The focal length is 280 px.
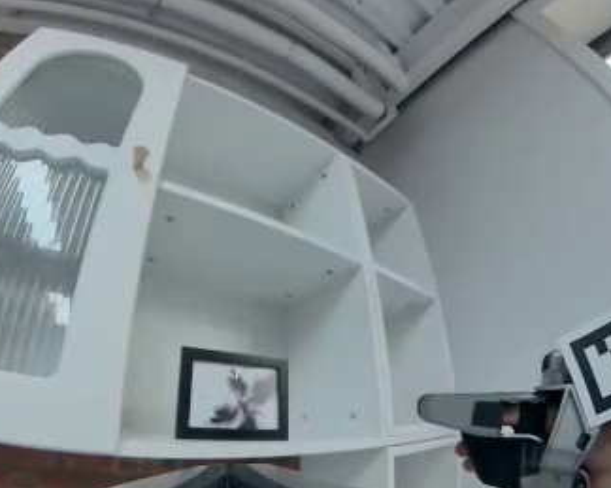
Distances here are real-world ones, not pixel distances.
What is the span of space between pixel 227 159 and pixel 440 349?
0.687 m

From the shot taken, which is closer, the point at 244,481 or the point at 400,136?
the point at 244,481

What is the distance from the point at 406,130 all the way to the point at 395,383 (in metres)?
1.232

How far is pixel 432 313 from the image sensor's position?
2.352ft

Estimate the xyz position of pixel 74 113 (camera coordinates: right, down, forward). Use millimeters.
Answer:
(-291, -202, 309)

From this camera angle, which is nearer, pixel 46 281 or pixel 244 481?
pixel 244 481

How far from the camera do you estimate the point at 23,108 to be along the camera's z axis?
26.5 centimetres

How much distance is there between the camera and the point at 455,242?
1122mm

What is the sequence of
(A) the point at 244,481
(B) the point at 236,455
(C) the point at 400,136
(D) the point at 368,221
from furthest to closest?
1. (C) the point at 400,136
2. (D) the point at 368,221
3. (B) the point at 236,455
4. (A) the point at 244,481

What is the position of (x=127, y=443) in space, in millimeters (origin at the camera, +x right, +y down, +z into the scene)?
(-153, 175, 177)

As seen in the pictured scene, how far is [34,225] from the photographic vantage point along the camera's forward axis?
212mm

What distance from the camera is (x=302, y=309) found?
0.653 metres

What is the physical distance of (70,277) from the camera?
0.210 m

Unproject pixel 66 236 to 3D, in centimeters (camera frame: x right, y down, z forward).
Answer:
(-23.4, -2.2, 22.7)

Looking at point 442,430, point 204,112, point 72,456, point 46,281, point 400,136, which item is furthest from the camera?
point 400,136

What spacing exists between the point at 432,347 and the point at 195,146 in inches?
29.24

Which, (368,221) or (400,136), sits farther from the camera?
(400,136)

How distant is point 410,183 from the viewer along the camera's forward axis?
4.516ft

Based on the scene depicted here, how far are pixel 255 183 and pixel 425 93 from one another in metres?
1.169

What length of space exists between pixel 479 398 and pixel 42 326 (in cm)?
37.8

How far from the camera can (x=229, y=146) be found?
673mm

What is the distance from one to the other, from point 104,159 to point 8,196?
12.1 cm

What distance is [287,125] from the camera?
0.662 metres
